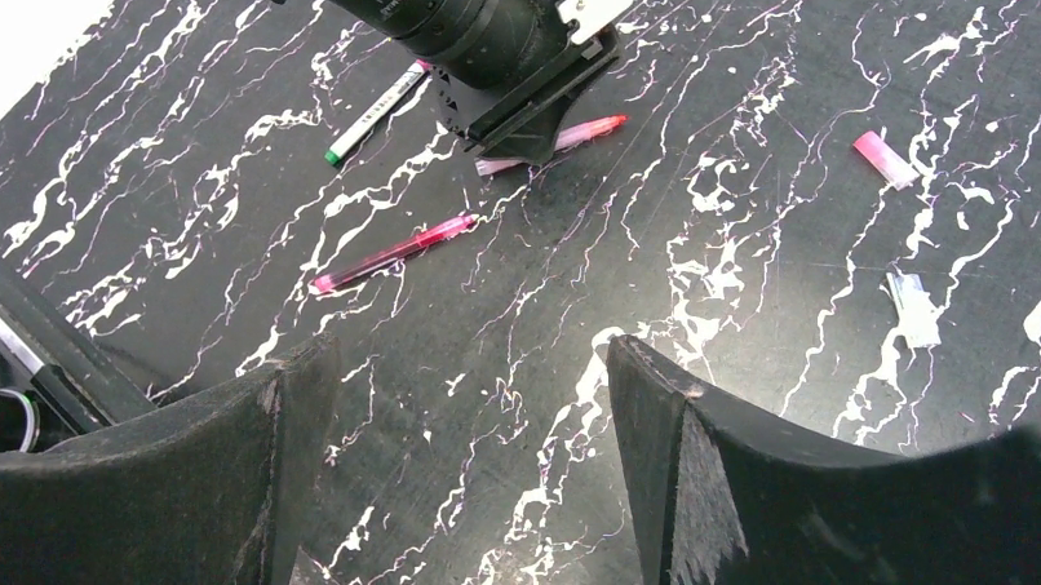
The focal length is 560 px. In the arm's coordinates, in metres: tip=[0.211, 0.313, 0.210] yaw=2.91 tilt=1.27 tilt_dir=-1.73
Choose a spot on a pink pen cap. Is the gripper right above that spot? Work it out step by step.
Pink pen cap: at (889, 164)
Spot straight below the gripper: (555, 433)
Offset right in the image ≈ 0.211 m
Offset up in the image ≈ 0.149 m
Image right, in the arm's axes = (cos(yaw), sin(yaw)) = (cos(2.91), sin(2.91)) = (-0.973, 0.230)
Image up, in the arm's axes = (-sin(yaw), cos(yaw)) = (-0.230, -0.973)
Move = offset right × image right + offset up × image up = 0.211 × (-0.973, 0.230) + 0.149 × (-0.230, -0.973) = (-0.240, -0.096) m
Goal = tip + move = (0.211, 0.313) + (-0.240, -0.096) = (-0.029, 0.217) m
Distance to move = √((-0.240)² + (-0.096)²) = 0.258 m
Lined up (within 0.02 m)? 0.258 ≥ 0.02, so no
